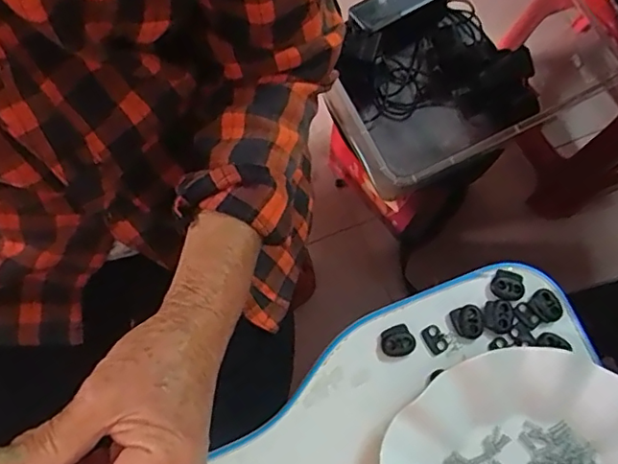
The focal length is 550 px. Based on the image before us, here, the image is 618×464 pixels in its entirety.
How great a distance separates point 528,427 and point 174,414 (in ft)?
0.713

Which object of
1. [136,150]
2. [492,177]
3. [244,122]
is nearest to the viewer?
[244,122]

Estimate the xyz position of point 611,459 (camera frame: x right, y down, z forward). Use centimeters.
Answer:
(18.4, 13.8, 33.4)

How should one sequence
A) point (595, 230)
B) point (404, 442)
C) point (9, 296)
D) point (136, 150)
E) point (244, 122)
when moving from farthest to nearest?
point (595, 230), point (9, 296), point (136, 150), point (244, 122), point (404, 442)

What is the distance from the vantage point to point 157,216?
16.86 inches

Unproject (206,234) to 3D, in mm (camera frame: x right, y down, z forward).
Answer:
(-62, 1, 335)

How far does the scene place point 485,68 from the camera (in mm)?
714

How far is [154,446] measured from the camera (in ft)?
0.811

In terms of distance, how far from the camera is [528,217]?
3.676ft

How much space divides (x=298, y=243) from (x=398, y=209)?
16.91 inches

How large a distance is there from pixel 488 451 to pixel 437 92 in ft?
1.768

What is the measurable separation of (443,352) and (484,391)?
0.033 meters

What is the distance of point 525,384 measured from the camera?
0.340 m

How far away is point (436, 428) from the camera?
33.0 centimetres

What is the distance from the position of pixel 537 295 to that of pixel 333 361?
14.0 centimetres

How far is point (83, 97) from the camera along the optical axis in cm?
32.7

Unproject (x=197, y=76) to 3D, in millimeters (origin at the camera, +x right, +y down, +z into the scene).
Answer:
(-79, -110, 388)

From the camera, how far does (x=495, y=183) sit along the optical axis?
1090 millimetres

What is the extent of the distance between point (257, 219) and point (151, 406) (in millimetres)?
125

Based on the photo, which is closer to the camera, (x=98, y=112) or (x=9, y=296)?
(x=98, y=112)

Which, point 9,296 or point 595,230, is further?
point 595,230

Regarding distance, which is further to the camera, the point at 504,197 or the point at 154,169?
the point at 504,197

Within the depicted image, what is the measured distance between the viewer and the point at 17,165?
322mm
